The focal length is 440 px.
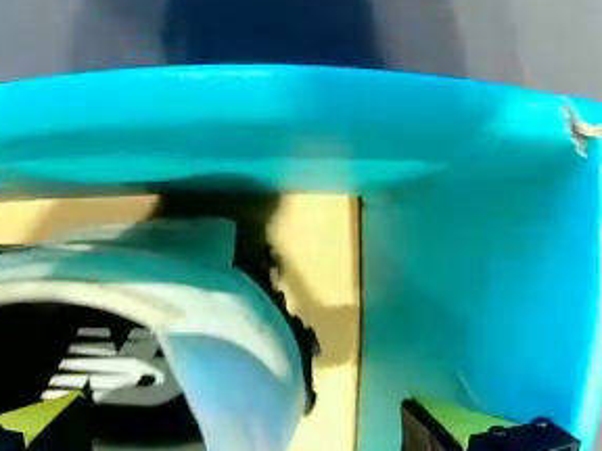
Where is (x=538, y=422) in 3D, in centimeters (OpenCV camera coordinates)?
(5.1, 4.0, 7.7)

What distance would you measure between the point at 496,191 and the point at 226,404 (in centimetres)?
7.6

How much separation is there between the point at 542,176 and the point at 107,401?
0.15 meters

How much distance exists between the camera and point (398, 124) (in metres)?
0.06

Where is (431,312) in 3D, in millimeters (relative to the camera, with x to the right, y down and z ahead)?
(41, 27, 133)

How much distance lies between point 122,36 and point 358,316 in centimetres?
17.0

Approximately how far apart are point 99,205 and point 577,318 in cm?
17.6

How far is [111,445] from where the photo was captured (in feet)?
0.41

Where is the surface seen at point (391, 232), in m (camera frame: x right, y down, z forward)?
(0.034, 0.003, 0.165)

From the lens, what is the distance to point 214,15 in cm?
18.7

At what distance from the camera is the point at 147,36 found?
181mm

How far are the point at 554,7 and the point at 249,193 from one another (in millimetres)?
233

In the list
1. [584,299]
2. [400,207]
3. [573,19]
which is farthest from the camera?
[573,19]

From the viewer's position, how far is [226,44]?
189 mm

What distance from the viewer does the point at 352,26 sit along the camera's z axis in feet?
0.66

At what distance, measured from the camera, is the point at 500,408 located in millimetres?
94

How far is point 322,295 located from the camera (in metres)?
0.20

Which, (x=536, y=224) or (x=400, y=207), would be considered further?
(x=400, y=207)

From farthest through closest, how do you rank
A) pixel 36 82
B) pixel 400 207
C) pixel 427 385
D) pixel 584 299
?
pixel 400 207
pixel 427 385
pixel 584 299
pixel 36 82

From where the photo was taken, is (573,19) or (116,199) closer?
(116,199)

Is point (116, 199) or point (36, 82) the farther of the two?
point (116, 199)

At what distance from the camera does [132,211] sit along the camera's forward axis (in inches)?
7.05

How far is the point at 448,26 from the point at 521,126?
17.8 cm
